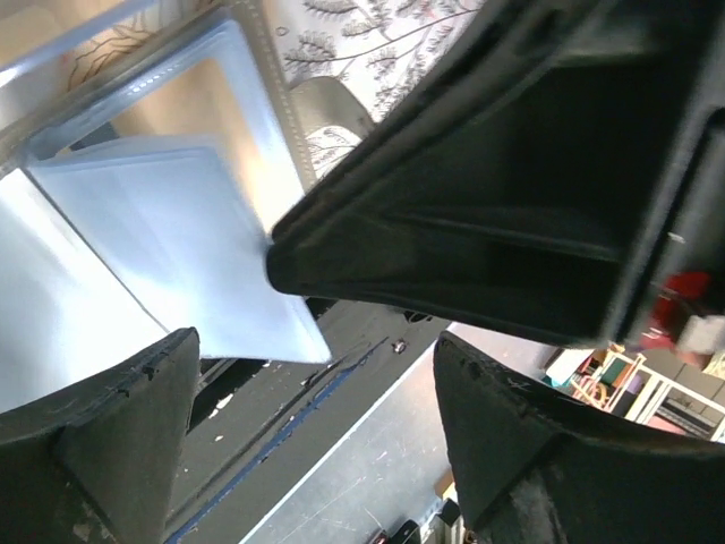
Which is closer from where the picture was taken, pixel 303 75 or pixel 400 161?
pixel 400 161

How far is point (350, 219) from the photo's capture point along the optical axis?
108 millimetres

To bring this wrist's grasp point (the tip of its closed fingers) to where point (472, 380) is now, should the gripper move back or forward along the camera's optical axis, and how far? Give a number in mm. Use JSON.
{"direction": "back", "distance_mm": 37}

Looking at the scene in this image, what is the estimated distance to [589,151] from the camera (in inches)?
3.88

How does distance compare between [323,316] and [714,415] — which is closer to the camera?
[323,316]

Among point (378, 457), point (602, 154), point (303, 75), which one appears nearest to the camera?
point (602, 154)

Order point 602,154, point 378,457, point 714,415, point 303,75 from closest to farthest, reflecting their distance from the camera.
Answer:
point 602,154 → point 303,75 → point 378,457 → point 714,415

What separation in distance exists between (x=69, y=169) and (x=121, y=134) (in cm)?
2.4

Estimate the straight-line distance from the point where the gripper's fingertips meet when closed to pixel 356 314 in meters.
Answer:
0.135

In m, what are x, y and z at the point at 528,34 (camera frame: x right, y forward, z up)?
(0.029, 0.087, 0.041)

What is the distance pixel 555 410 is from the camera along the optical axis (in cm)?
8.6

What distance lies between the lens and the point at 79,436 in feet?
0.238

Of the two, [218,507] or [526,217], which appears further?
[218,507]

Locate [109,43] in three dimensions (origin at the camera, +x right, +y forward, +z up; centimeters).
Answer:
(-7.0, 12.9, 6.3)

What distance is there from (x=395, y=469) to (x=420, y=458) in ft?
0.167

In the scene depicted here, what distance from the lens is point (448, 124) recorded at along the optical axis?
95 millimetres

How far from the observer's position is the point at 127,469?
0.091m

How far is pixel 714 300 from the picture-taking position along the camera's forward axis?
9.8 cm

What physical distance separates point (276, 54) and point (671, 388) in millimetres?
4813

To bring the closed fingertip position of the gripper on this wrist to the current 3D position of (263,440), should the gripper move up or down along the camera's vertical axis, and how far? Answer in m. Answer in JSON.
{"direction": "down", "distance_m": 0.075}

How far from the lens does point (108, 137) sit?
0.457ft

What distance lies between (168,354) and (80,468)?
44mm

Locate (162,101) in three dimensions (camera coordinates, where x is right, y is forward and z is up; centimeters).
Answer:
(-6.2, 14.7, 5.3)

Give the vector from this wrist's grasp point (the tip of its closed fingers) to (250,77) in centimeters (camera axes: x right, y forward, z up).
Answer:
(-2.3, 1.8, 8.8)

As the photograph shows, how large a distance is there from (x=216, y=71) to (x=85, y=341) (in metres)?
0.103

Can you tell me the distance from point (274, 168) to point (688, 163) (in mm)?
141

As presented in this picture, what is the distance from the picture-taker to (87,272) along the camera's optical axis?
6.01 inches
